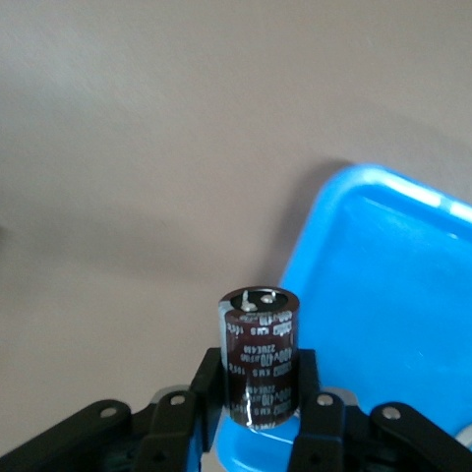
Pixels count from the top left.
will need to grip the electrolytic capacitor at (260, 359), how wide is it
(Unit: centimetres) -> I'd say 2.8 centimetres.
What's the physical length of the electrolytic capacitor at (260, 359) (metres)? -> Estimated 0.054 metres.
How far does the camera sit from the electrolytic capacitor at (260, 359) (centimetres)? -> Roughly 13.6 centimetres.
